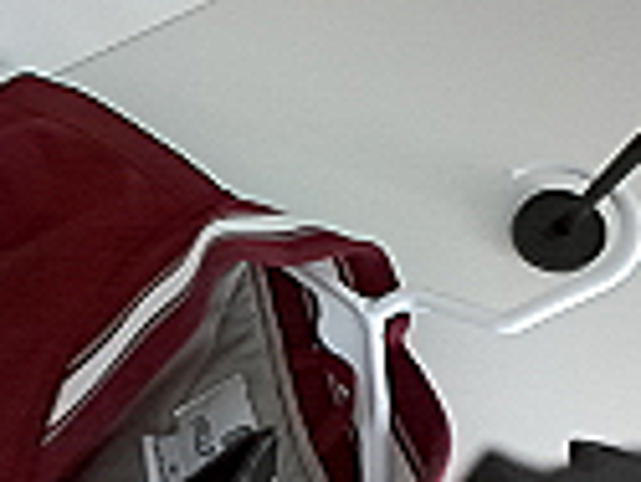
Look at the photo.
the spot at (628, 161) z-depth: 16.9 cm.
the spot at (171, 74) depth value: 30.1 cm.
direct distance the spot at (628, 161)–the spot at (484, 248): 8.6 cm.
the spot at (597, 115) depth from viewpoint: 25.6 cm.
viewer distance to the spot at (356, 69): 28.4 cm.
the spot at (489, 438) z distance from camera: 21.7 cm.
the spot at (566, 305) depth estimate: 22.8 cm.
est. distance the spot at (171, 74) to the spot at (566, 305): 27.1 cm.
